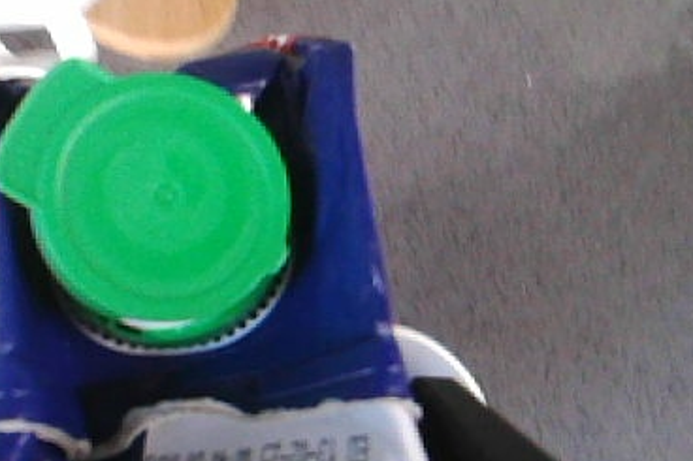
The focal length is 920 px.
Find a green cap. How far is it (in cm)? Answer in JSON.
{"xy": [147, 175], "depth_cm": 10.1}
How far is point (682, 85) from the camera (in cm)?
72.2
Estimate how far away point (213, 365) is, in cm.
10.5
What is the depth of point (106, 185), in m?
0.100
